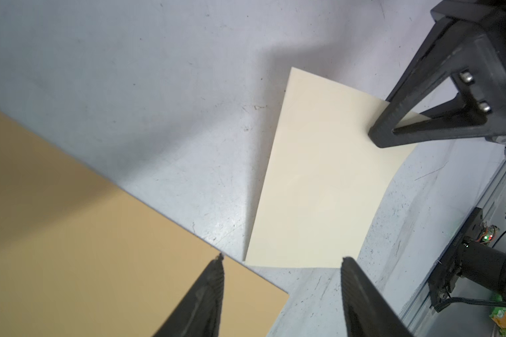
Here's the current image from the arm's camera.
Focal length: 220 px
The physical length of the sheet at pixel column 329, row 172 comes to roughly 15.0cm.
